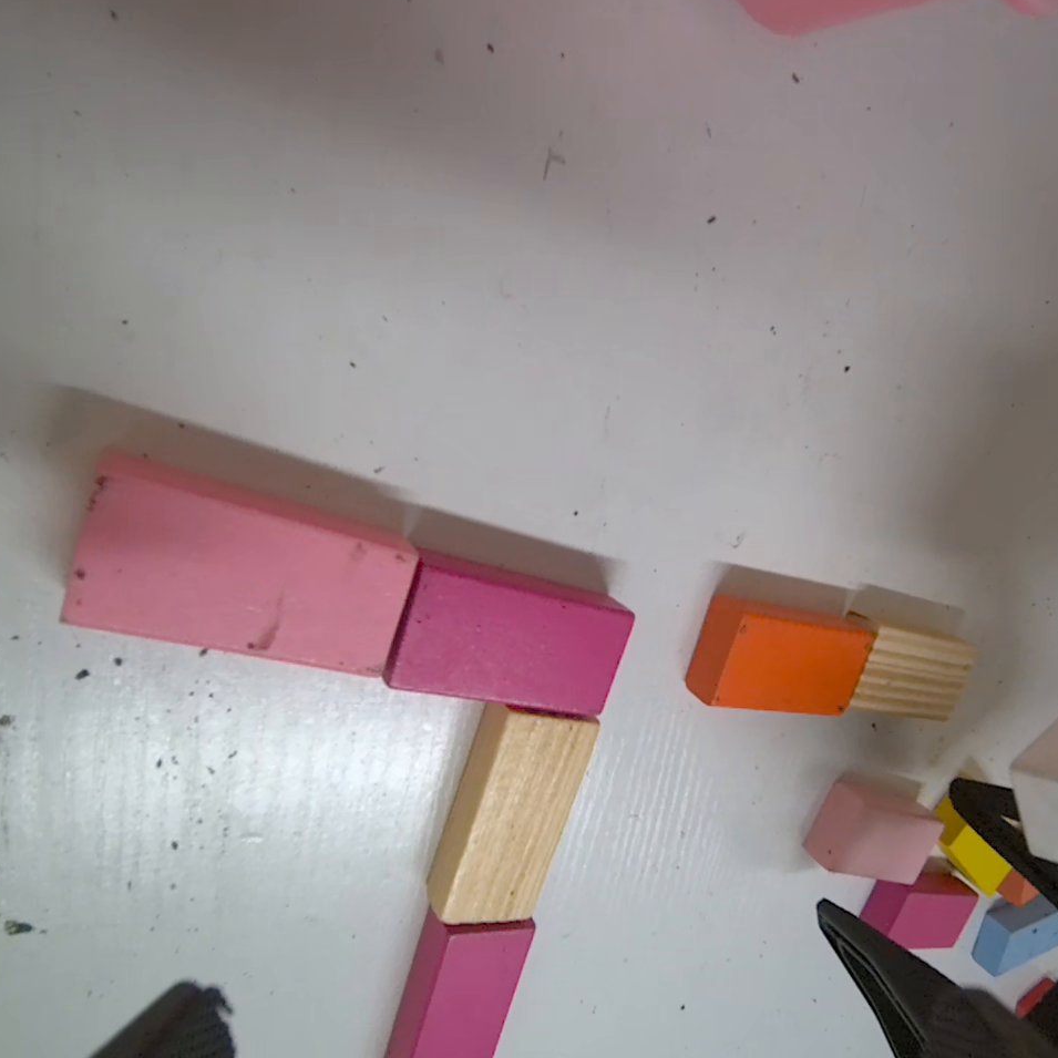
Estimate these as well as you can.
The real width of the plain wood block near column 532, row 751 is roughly 3.2 centimeters.
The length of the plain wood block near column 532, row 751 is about 6.0 centimeters.
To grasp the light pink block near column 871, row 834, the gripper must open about 3.3 centimeters.
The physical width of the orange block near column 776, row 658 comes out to 3.1 centimeters.
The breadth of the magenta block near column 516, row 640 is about 3.1 centimeters.
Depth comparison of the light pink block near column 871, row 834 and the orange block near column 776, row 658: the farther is the light pink block.
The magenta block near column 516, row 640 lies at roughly 17.9 centimeters from the camera.
